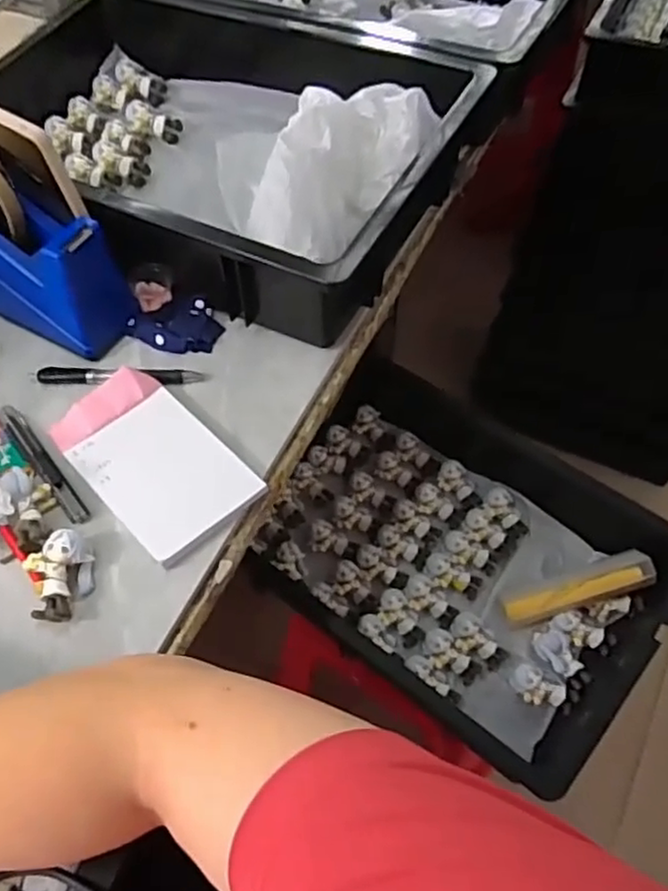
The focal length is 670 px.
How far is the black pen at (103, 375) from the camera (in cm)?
55.3
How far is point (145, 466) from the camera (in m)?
0.490
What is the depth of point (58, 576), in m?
0.443
